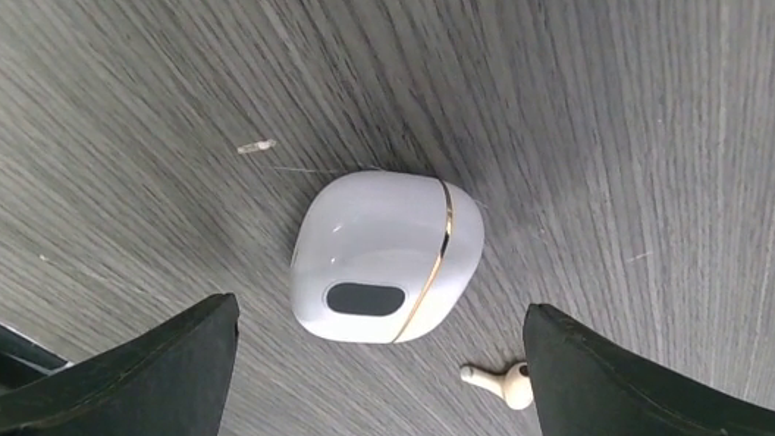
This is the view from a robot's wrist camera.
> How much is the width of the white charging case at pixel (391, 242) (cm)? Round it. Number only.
4
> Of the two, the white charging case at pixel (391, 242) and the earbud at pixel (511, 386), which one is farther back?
earbud
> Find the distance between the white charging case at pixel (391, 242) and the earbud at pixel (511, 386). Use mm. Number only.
115
